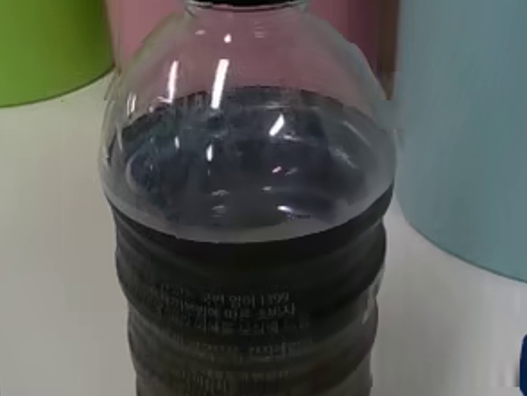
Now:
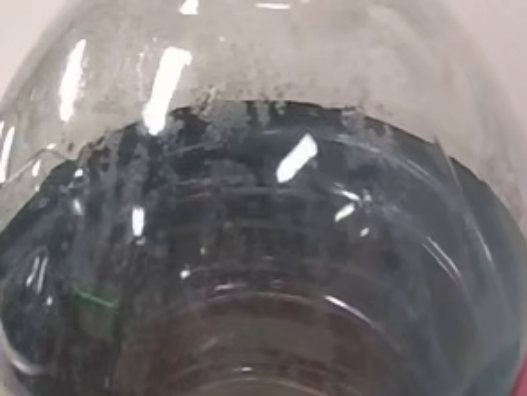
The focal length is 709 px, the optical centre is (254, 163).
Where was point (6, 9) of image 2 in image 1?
out of view
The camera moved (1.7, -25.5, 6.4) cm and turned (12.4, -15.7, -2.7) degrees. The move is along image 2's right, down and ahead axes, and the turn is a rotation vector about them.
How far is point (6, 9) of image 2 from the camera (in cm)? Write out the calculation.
In image 1: out of view, so can't triangulate
Depth ≈ 53.2 cm
